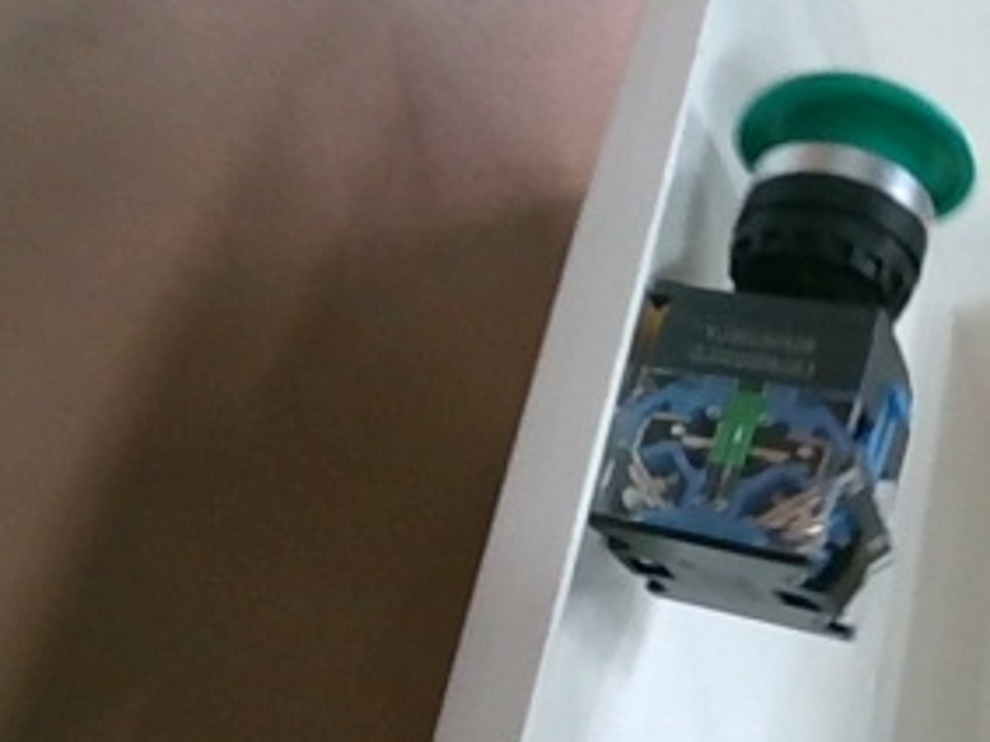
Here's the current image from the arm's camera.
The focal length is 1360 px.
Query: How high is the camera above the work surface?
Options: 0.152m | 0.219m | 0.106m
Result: 0.152m
